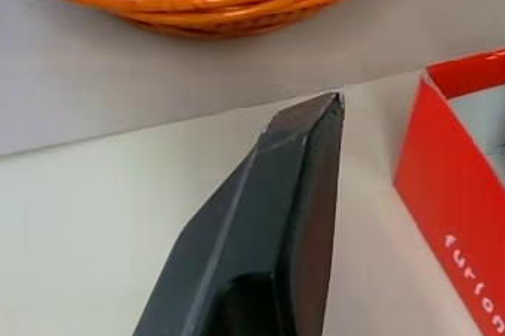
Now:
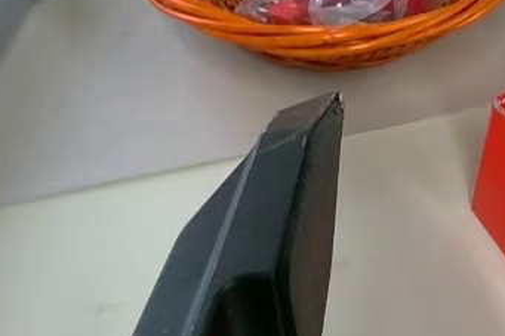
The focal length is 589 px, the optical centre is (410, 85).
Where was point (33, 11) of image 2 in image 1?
out of view
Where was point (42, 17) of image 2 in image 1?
out of view
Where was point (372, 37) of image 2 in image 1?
[252, 3]
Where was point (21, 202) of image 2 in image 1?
out of view
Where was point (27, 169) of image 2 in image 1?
out of view
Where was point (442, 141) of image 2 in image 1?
hidden
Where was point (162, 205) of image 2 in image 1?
out of view
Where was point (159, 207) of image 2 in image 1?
out of view
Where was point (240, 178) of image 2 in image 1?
on the gripper
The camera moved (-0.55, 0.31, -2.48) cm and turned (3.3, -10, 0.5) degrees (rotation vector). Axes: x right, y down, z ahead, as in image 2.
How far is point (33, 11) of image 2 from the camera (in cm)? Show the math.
Same point in image 1: out of view, so can't triangulate
Estimated depth ~ 40.2 cm
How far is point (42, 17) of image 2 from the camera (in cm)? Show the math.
Same point in image 1: out of view, so can't triangulate
Estimated depth ~ 39.8 cm
